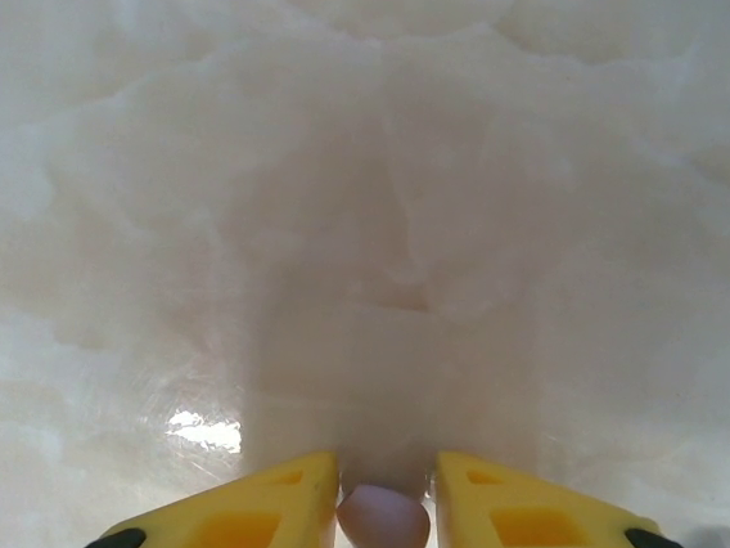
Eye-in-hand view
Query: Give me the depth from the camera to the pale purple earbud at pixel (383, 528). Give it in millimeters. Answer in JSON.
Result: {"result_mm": 83}
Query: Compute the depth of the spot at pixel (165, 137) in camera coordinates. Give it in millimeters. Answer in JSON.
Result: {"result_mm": 80}
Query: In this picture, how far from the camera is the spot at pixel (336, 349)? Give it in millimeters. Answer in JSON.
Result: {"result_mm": 87}
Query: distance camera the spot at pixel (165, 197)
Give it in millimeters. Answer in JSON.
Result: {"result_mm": 82}
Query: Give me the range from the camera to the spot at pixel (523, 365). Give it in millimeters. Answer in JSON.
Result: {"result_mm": 86}
